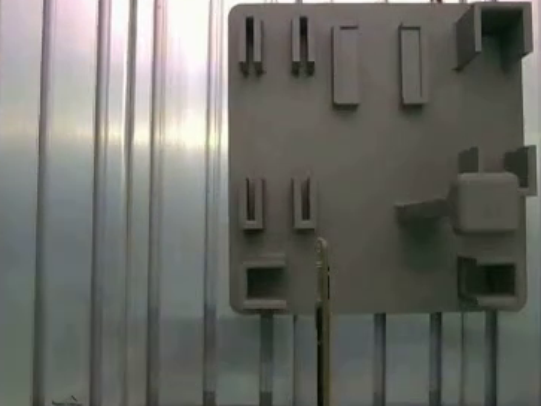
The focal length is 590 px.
<question>Can you tell how far the fixture plate seen at <380, 100> is from the camera? I need it in centimetres.</question>
<answer>Its depth is about 41.3 centimeters.</answer>
<question>What's the straight distance from point <370, 278> over to the fixture plate seen at <380, 100>? I need it in centimetres.</question>
<answer>About 12.4 centimeters apart.</answer>
<question>what's the real distance point <69, 232> to point <516, 76>
I need it in centimetres.</question>
<answer>Best guess: 33.5 centimeters.</answer>
<question>What depth would a depth sensor at the camera report for point <69, 232>? I need it in centimetres.</question>
<answer>I'd say 42.0 centimeters.</answer>
<question>What is the true 3D distance from point <385, 82> to point <163, 205>? I need it in centimetres.</question>
<answer>My estimate is 17.8 centimeters.</answer>
<question>In this picture, how far from the camera is point <516, 76>? I need it in centimetres.</question>
<answer>41.4 centimeters or so.</answer>
<question>In this picture, how far from the camera is point <163, 205>? I need it in centimetres.</question>
<answer>Close to 42.0 centimeters.</answer>
<question>What's the range from the camera to point <426, 176>? I need it in centimetres.</question>
<answer>Its depth is about 40.9 centimeters.</answer>
